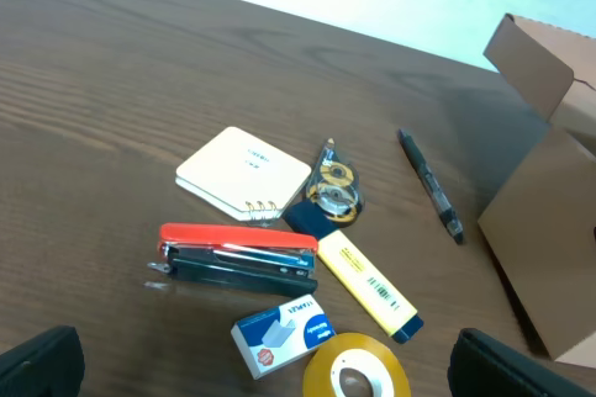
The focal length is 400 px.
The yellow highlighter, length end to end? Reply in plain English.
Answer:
close to 4.5 inches
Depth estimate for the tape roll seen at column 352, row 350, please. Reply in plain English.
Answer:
It's 8.7 inches away.
